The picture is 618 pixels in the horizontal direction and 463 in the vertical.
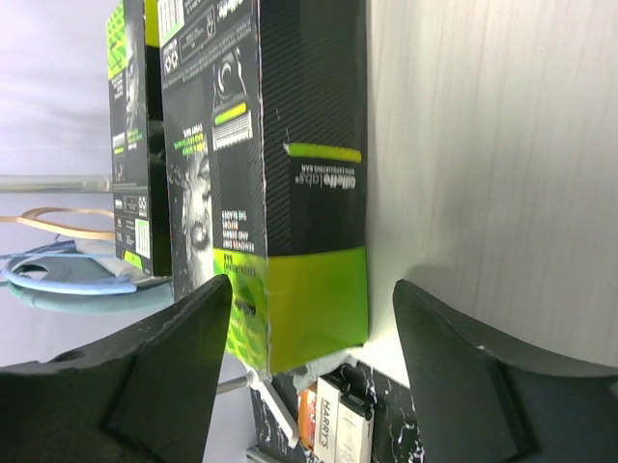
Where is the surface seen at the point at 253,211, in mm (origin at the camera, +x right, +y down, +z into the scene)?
(-22, -9, 140)

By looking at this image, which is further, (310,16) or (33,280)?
(33,280)

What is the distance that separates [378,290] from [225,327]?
6.8 centimetres

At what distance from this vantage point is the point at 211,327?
0.395ft

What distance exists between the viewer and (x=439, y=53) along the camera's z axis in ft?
0.450

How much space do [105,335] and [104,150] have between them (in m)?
0.414

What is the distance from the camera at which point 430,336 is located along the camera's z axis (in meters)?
0.099

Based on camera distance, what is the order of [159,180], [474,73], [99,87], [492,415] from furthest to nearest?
[99,87] > [159,180] > [474,73] > [492,415]

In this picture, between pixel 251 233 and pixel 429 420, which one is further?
pixel 251 233

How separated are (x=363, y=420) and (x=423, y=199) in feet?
1.869

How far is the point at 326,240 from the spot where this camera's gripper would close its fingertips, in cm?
1.9

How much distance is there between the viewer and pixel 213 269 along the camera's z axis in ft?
0.561

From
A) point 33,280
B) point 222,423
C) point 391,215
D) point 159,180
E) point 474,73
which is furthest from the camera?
point 222,423

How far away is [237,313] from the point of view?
0.508 ft

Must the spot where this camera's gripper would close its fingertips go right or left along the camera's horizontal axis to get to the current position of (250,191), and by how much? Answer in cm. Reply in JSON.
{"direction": "left", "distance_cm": 2.1}

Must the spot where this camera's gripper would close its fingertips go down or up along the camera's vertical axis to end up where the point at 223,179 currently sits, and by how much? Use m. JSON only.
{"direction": "up", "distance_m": 0.043}

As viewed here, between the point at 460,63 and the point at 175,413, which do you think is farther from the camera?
the point at 460,63

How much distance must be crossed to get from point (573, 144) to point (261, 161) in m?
0.096

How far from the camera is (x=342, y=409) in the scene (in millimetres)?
653

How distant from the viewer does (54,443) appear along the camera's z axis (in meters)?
0.053

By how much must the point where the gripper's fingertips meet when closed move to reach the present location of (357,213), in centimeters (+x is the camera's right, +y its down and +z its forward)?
(2.0, -2.9, 0.9)

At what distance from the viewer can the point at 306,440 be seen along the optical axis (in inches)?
29.59

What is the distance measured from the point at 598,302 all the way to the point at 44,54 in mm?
538

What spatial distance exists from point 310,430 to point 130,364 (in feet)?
2.493

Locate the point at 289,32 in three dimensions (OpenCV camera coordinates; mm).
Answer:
(-8, -73, 134)

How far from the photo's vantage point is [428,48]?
141 millimetres

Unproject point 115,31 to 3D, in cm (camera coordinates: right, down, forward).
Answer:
(-14.6, -15.2, 27.7)
